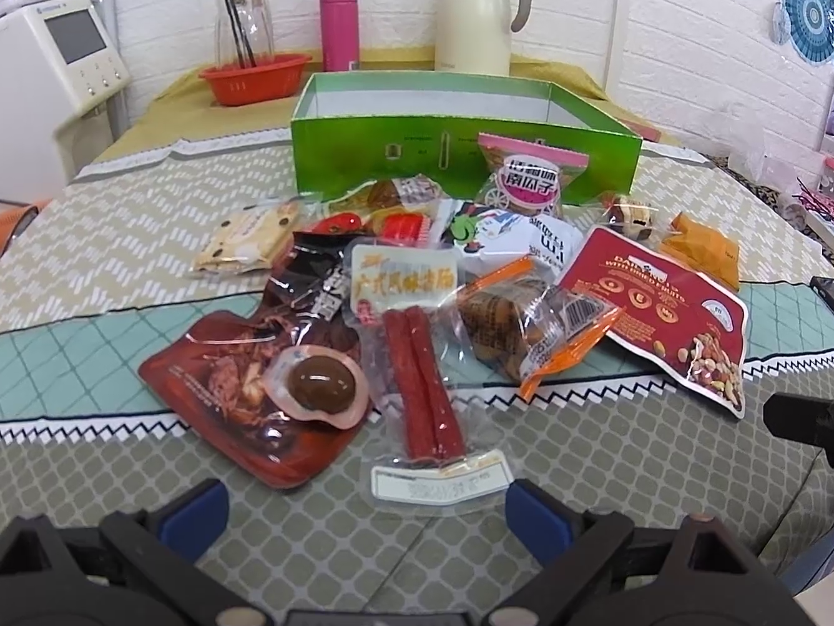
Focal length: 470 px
What's the camera's distance to the vacuum-packed egg?
A. 19.3 cm
B. 34.4 cm
C. 10.8 cm
-> A.
Which of the sausage packet at column 439, row 462 and the green box is at the greater distance from the camera?
A. the green box
B. the sausage packet
-> A.
Teleop here, how wide is the vacuum-packed egg so I can set the jaws?
A. 1.5 cm
B. 4.5 cm
C. 8.0 cm
D. 2.6 cm
-> B.
How far into the scene is the white appliance at column 34, row 72, counting from the camera?
A. 43.1 cm
B. 86.7 cm
-> A.
